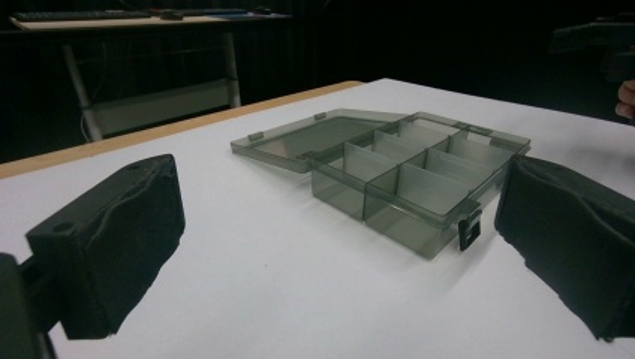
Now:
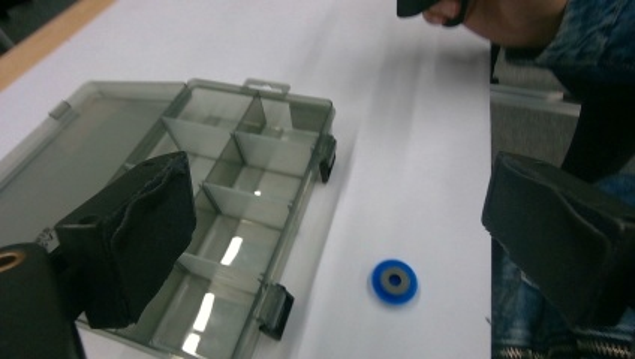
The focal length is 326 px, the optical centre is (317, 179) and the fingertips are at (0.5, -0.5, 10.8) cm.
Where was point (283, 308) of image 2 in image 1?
[474, 229]
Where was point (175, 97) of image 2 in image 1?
[394, 122]
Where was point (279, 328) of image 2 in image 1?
[466, 242]
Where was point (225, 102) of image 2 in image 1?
[438, 128]
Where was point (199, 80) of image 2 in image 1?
[425, 113]
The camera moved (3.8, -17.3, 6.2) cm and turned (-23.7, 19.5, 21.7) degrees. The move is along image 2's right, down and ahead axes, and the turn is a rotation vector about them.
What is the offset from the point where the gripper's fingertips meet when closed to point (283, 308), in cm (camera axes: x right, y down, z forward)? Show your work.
Match in image 1: (474, 229)
Lens distortion: small
Corrected for the turn = (474, 229) rotated by (23.7, -19.5, -21.7) degrees = (340, 56)
Disparity in y = 56 - 308 = -252 px
Pixels from centre = 56 - 179 = -123 px
Depth = (focal length * move down - pixels from centre * move ahead) / disparity = (326 * (-17.3) - (-123) * 6.2) / (-252) = (-5639.8 - (-762.6)) / (-252) = -4877.2 / (-252) = 19.4 cm
Right of the camera = (x - centre x) * depth / focal length = (283 - 317) * 19.4 / 326 = -2.0 cm
Down from the camera = (y - centre y) * depth / focal length = (308 - 179) * 19.4 / 326 = 7.7 cm
Offset = (right, down, depth) - fingertips = (-2.0, 7.7, 19.4) - (0.5, -0.5, 10.8) = (-2.5, 8.2, 8.6) cm
If I closed now, would that point be between the fingertips? no
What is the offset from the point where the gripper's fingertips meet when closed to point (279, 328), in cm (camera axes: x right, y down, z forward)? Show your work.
Match in image 1: (466, 242)
Lens distortion: small
Corrected for the turn = (466, 242) rotated by (23.7, -19.5, -21.7) degrees = (336, 71)
Disparity in y = 71 - 328 = -257 px
Pixels from centre = 71 - 179 = -108 px
Depth = (focal length * move down - pixels from centre * move ahead) / disparity = (326 * (-17.3) - (-108) * 6.2) / (-257) = (-5639.8 - (-669.6)) / (-257) = -4970.2 / (-257) = 19.3 cm
Right of the camera = (x - centre x) * depth / focal length = (279 - 317) * 19.3 / 326 = -2.2 cm
Down from the camera = (y - centre y) * depth / focal length = (328 - 179) * 19.3 / 326 = 8.8 cm
Offset = (right, down, depth) - fingertips = (-2.2, 8.8, 19.3) - (0.5, -0.5, 10.8) = (-2.7, 9.3, 8.5) cm
If I closed now, would that point be between the fingertips? no
